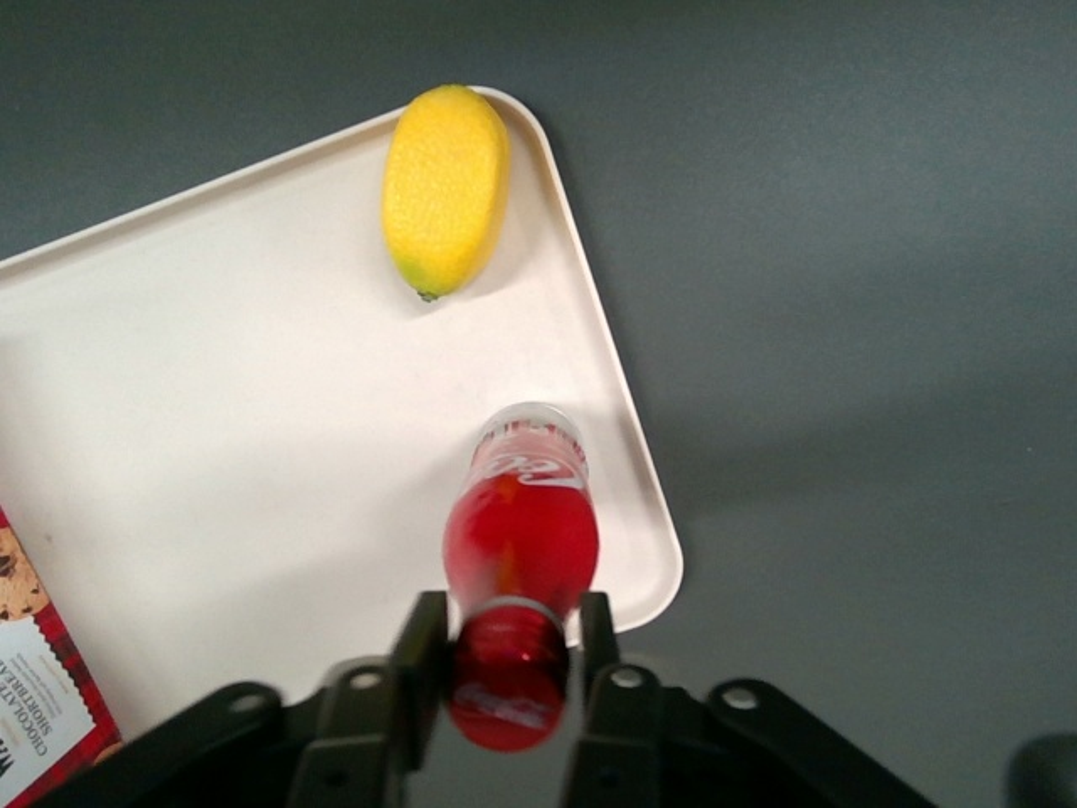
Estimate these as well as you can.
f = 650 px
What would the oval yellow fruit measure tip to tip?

3.3 inches

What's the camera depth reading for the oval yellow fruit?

9.9 inches

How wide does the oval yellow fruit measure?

2.0 inches

